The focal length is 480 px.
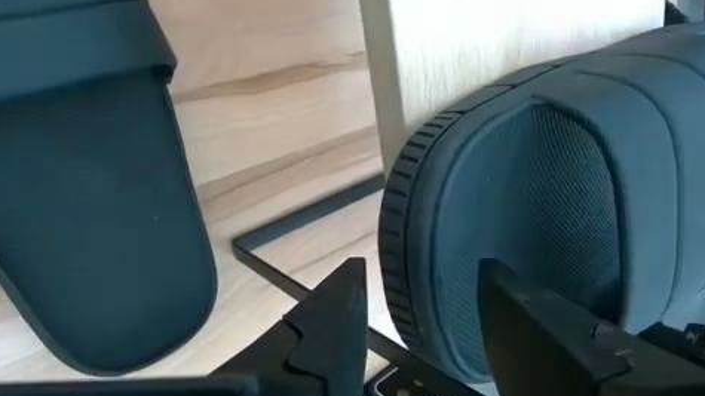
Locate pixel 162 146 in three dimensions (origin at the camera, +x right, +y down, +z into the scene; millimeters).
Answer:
(-81, -22, 210)

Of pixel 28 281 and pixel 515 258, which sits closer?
pixel 515 258

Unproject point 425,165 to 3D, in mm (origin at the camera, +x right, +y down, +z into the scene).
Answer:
(18, -8, 115)

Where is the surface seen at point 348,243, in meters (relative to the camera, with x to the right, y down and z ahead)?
(-0.002, 0.030, 0.317)

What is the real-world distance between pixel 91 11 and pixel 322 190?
0.549ft

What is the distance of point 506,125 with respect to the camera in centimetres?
11.8

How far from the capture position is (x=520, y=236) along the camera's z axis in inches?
5.04

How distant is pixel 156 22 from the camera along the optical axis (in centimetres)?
17.8

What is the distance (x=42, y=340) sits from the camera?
19.8 cm

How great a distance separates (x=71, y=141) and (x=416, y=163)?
0.466 ft

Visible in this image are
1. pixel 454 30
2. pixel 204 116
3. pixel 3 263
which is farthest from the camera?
pixel 204 116

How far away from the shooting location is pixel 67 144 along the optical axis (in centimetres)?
18.7

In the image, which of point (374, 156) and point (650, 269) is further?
point (374, 156)

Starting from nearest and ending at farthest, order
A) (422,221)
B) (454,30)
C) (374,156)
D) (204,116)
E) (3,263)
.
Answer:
(422,221)
(454,30)
(3,263)
(204,116)
(374,156)

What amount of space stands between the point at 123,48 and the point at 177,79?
74 mm

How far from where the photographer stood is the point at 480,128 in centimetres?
11.6

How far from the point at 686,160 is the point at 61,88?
0.609ft

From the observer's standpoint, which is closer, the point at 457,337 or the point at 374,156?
the point at 457,337

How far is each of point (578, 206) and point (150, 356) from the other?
7.38 inches

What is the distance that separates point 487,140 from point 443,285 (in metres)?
0.037

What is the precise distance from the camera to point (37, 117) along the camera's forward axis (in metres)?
0.179

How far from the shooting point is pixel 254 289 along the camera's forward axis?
283 millimetres

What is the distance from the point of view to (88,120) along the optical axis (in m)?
0.190
